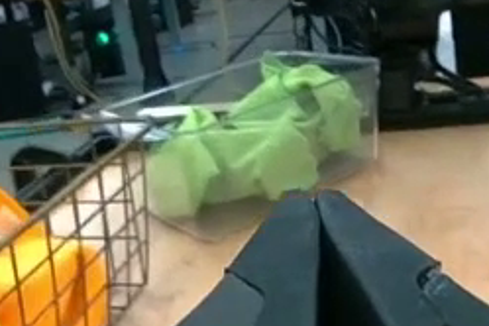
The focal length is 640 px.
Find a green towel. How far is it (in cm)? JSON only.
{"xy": [250, 154], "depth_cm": 54.7}
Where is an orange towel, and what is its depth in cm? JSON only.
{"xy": [28, 305], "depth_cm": 35.5}
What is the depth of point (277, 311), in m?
0.066
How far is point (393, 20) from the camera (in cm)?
65.9
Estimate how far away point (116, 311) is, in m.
0.458
